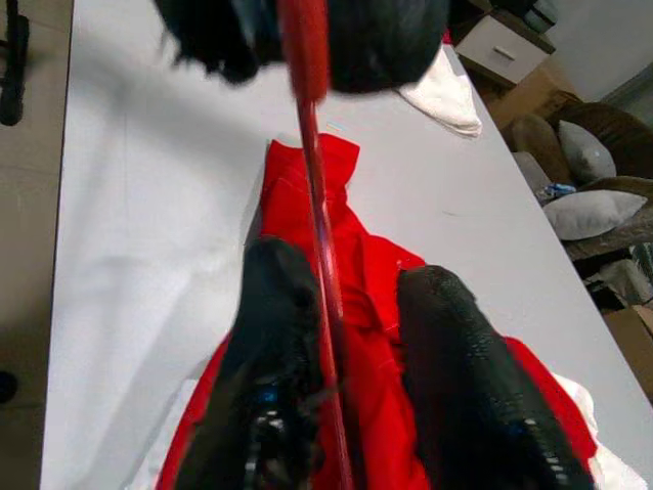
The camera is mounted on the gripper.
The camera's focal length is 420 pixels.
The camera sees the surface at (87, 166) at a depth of 29.6 centimeters.
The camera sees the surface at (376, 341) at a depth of 26.0 centimeters.
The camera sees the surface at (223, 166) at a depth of 36.1 centimeters.
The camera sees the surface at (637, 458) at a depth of 46.7 centimeters.
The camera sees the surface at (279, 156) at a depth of 39.7 centimeters.
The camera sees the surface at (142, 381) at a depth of 24.4 centimeters.
